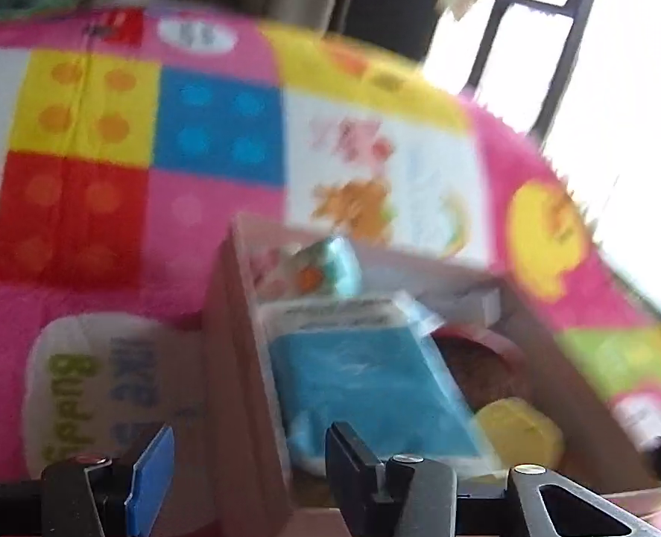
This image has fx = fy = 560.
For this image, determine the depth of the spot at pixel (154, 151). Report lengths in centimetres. approx. 35.8 centimetres
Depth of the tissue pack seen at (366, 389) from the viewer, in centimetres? approx. 18.5 centimetres
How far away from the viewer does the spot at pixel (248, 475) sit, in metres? approx. 0.181 metres
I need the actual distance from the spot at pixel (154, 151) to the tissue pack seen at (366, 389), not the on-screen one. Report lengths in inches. approx. 9.7 inches
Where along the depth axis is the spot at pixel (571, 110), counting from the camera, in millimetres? approx. 2511 millimetres
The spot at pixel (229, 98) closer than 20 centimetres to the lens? no
